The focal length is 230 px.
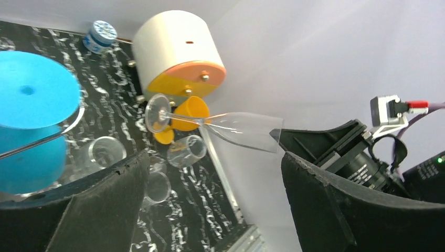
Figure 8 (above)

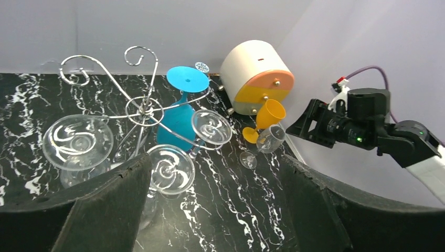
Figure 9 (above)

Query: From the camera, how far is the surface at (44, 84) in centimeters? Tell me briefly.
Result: Maybe 63.9 cm.
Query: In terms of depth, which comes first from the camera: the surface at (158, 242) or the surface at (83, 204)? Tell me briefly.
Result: Going with the surface at (83, 204).
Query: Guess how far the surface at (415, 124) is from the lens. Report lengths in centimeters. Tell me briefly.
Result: That's 40.2 cm.
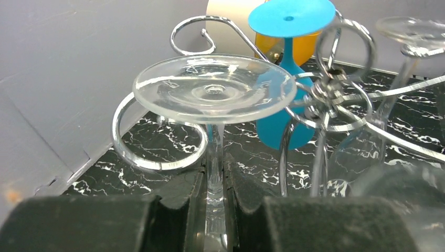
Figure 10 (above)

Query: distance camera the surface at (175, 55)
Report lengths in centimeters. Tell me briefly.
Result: Approximately 70.2 cm.
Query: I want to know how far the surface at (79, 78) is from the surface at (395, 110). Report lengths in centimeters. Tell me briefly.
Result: 76.7 cm or so.
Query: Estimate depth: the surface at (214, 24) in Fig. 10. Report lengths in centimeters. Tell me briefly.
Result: It's about 63.0 cm away.
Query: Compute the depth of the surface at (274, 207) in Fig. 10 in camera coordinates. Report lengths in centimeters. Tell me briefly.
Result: It's 3.3 cm away.
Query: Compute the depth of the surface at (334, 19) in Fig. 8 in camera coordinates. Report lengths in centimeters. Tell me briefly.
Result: Its depth is about 60.2 cm.
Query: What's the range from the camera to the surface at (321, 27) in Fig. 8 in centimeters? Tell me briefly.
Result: It's 62.7 cm away.
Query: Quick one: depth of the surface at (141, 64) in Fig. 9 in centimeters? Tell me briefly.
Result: It's 80.1 cm away.
